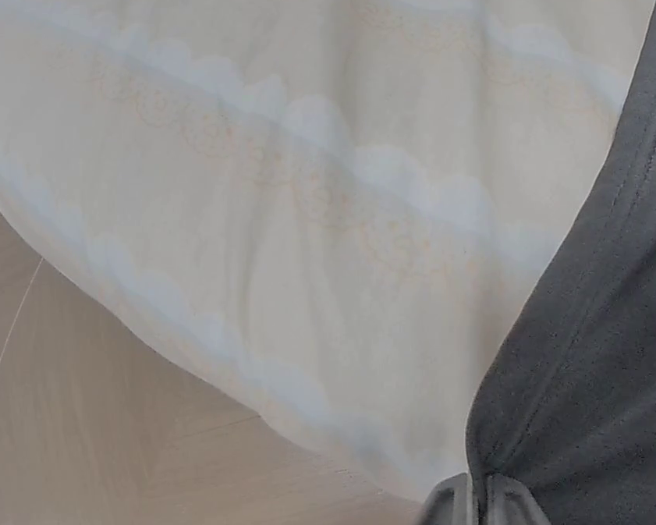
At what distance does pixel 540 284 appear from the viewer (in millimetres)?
103

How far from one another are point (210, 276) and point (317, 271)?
36 mm

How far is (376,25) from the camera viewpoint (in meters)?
0.138

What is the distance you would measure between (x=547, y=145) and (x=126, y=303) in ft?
0.499

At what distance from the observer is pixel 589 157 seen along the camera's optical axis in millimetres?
109

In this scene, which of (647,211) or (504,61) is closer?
(647,211)

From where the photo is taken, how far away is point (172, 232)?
0.454 feet

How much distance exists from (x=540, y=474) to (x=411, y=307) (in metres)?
0.059

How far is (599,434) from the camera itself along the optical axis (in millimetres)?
89

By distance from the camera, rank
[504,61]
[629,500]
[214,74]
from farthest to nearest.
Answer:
[214,74], [504,61], [629,500]

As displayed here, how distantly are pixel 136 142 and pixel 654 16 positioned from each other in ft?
0.688

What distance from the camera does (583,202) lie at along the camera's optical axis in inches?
4.15

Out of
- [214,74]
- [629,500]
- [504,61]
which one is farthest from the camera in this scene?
[214,74]

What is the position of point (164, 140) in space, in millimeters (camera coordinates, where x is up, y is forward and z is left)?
(42, 146, 60)

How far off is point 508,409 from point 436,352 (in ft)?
0.084

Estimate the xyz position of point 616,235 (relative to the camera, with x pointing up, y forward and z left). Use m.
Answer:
(0.009, 0.096, -0.082)

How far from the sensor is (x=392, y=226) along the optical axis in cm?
11.9

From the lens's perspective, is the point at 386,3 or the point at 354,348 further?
the point at 386,3

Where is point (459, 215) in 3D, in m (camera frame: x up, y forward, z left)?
(0.014, 0.115, -0.038)

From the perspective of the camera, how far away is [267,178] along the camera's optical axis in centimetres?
13.2

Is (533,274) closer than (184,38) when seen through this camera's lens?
Yes

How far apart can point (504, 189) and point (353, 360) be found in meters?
0.068

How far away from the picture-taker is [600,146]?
4.29 inches
